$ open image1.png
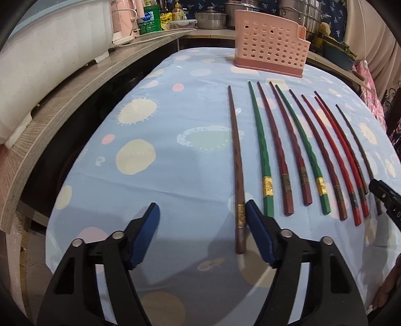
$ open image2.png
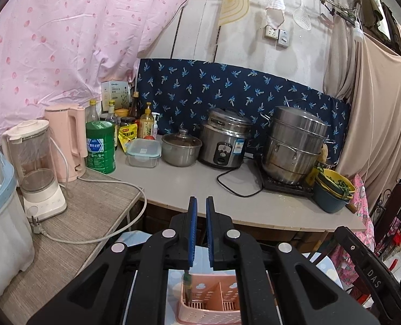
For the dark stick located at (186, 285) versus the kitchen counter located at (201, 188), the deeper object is the kitchen counter.
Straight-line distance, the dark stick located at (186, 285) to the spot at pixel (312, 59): 136 cm.
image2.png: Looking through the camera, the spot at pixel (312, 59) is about 81 cm away.
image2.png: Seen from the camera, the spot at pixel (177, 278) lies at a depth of 32 cm.
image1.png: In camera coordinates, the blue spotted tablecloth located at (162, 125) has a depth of 19 cm.
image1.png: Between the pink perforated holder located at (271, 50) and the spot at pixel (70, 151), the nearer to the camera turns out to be the pink perforated holder located at (271, 50).
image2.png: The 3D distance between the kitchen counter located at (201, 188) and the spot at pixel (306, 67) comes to 107 cm.
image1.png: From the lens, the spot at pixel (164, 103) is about 21 cm away.
